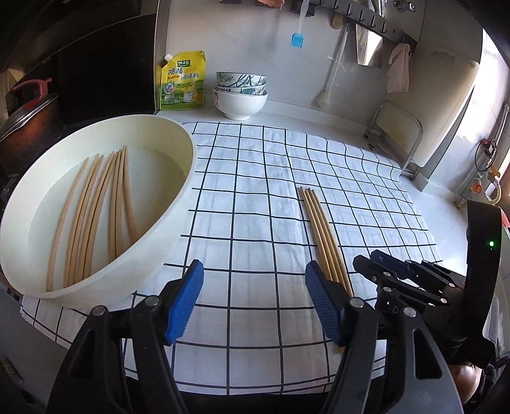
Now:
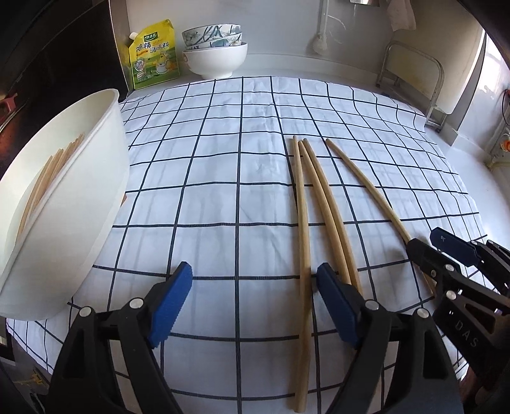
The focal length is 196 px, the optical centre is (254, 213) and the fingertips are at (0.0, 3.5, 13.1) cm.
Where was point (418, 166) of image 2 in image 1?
[387, 210]
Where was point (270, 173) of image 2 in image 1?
[289, 211]
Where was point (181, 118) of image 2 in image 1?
[217, 155]
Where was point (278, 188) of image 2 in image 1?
[294, 222]
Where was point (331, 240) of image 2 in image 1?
[320, 255]
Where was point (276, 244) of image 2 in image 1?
[296, 256]
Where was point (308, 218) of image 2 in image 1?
[312, 242]
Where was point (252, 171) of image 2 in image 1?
[277, 209]
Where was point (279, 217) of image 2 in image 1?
[297, 240]
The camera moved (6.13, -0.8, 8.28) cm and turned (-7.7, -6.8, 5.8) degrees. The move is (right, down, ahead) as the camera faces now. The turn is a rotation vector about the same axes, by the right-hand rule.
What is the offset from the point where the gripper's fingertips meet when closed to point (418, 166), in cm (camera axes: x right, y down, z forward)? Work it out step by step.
Match in image 1: (387, 210)
Lens distortion: too large to triangulate
Depth by eye ≈ 18.8 cm
Right of the camera ≈ 21.9 cm
Down from the camera ≈ -6.3 cm
From the fingertips = (right, down, depth) − fingertips = (21.9, -6.3, 18.8) − (0.0, 3.5, 13.1) = (21.9, -9.8, 5.7) cm
Between the fingers? no
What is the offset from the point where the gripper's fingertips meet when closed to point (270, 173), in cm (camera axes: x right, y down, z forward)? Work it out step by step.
Match in image 1: (289, 211)
Lens distortion: small
Corrected for the turn = (289, 211) rotated by (7.7, 6.8, -5.8) degrees = (312, 179)
Parallax in x = 312 − 270 = 42 px
Pixels from centre = 312 − 254 = 58 px
Depth = (focal length × move right − pixels from centre × move ahead) / parallax = (196 × 6.13 − 58 × 8.28) / 42 = (1201.48 − 480.24) / 42 = 721.24 / 42 = 17.2 cm
Right of the camera = (x − centre x) × depth / focal length = (270 − 254) × 17.2 / 196 = 1.4 cm
Down from the camera = (y − centre y) × depth / focal length = (173 − 213) × 17.2 / 196 = -3.5 cm
From the fingertips = (right, down, depth) − fingertips = (1.4, -3.5, 17.2) − (0.0, 3.5, 13.1) = (1.4, -7.0, 4.1) cm
Between the fingers? no
